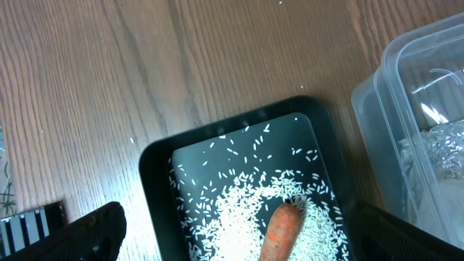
the carrot near (x=284, y=225) horizontal offset from tool tip:
right by 49 mm
Vertical TCP aim correction toward the carrot near (x=284, y=225) (wrist cam):
down
end effector to the black tray near (x=162, y=194) axial:
124 mm
the black tray near (x=162, y=194) offset left or right of the gripper:
left by 76 mm
